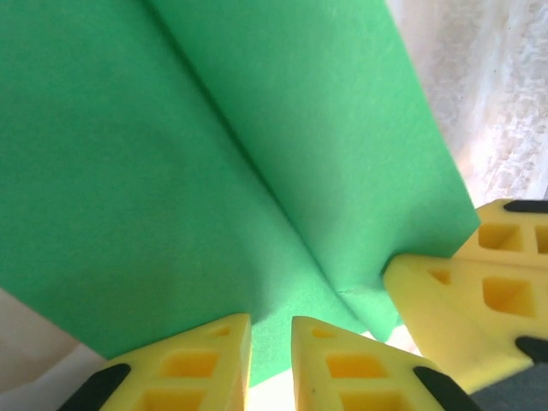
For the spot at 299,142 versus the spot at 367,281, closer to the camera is the spot at 299,142.
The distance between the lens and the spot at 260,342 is ten centimetres.
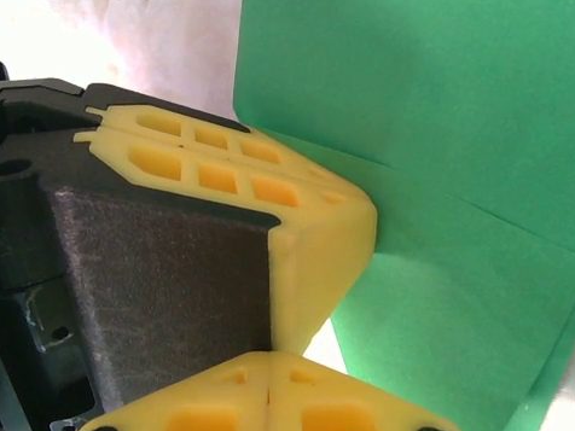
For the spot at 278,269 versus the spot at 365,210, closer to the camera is the spot at 278,269.
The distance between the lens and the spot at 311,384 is eight centimetres.
